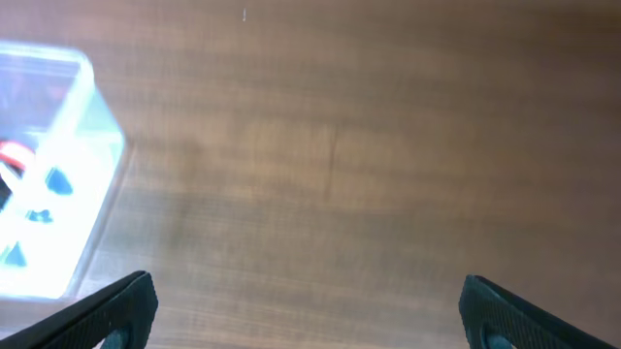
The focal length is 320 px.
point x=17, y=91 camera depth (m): 0.283
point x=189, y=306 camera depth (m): 0.254
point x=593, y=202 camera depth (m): 0.335
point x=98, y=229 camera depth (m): 0.278
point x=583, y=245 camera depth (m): 0.309
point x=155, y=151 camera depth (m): 0.322
